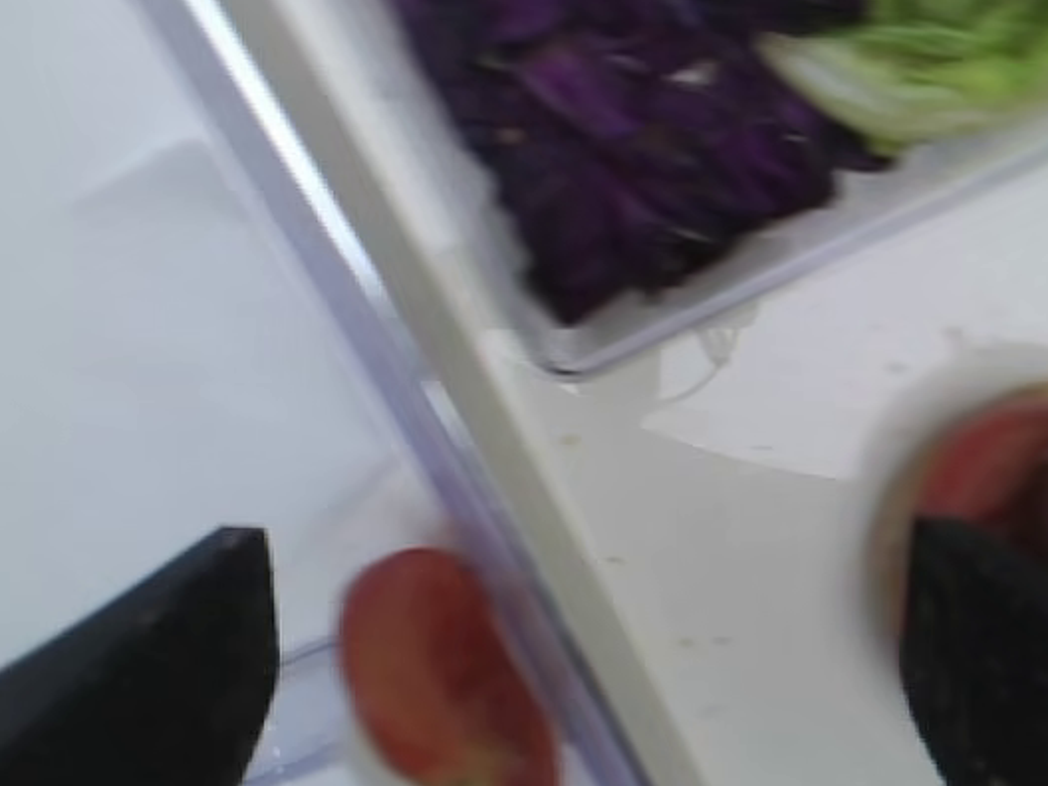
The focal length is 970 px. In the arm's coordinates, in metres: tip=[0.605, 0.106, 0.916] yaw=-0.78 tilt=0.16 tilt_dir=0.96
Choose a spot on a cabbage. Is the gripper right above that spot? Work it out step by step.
Cabbage: at (985, 26)
Spot straight below the gripper: (597, 372)
Offset right in the image ≈ 0.081 m
Offset up in the image ≈ 0.079 m
Image right, in the arm's axes = (cos(yaw), sin(yaw)) = (cos(-0.78), sin(-0.78)) = (0.711, -0.703)
Image up, in the arm's axes = (-sin(yaw), cos(yaw)) = (0.703, 0.711)
Move = offset right × image right + offset up × image up = 0.081 × (0.711, -0.703) + 0.079 × (0.703, 0.711) = (0.113, -0.001) m
New position = tip + move = (0.605, 0.106) + (0.113, -0.001) = (0.718, 0.105) m
Length of the move = √(0.113² + (-0.001)²) = 0.113 m
Lined up (within 0.02 m)? 0.113 ≥ 0.02, so no
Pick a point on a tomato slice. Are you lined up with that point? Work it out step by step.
Tomato slice: at (447, 709)
Spot straight below the gripper: (597, 372)
Offset right in the image ≈ -0.034 m
Offset up in the image ≈ -0.068 m
Image right, in the arm's axes = (cos(yaw), sin(yaw)) = (cos(-0.78), sin(-0.78)) = (0.711, -0.703)
Image up, in the arm's axes = (-sin(yaw), cos(yaw)) = (0.703, 0.711)
Move = offset right × image right + offset up × image up = -0.034 × (0.711, -0.703) + (-0.068) × (0.703, 0.711) = (-0.072, -0.024) m
New position = tip + move = (0.605, 0.106) + (-0.072, -0.024) = (0.533, 0.082) m
Length of the move = √((-0.072)² + (-0.024)²) = 0.076 m
Lined up (within 0.02 m)? 0.076 ≥ 0.02, so no
